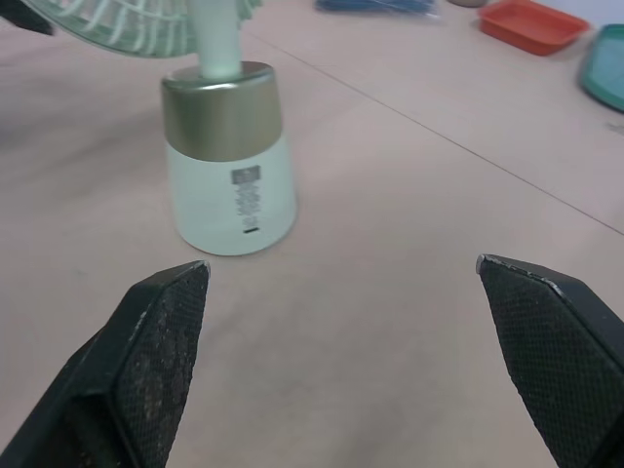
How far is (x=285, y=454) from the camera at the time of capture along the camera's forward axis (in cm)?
15.5

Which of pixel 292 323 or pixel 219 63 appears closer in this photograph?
pixel 219 63

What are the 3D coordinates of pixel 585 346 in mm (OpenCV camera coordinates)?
(44, 18, 61)

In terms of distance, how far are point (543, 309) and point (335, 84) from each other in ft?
1.14

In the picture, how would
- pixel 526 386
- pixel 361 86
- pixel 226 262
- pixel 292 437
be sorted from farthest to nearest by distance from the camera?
pixel 361 86 → pixel 226 262 → pixel 292 437 → pixel 526 386

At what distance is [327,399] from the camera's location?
0.18 m

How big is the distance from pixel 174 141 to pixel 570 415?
0.19 metres

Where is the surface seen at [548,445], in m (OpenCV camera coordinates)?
(0.045, 0.040, 0.071)

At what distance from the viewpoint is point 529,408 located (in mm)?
76

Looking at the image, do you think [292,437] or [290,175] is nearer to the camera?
[292,437]

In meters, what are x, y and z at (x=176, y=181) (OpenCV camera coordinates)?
(-0.075, -0.030, 0.210)

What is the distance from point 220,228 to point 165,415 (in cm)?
15.7

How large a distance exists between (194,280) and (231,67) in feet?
0.41

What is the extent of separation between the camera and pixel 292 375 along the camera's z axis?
0.18m

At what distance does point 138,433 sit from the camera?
0.06 meters

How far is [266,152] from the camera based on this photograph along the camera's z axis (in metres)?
0.20

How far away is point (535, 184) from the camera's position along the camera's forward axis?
0.29m

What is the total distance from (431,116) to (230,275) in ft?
0.79

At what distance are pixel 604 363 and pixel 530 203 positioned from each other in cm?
25.2

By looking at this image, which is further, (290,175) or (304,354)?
(290,175)

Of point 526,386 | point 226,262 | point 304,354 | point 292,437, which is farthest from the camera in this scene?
point 226,262

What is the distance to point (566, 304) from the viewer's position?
0.219ft

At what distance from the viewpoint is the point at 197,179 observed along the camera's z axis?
200 mm
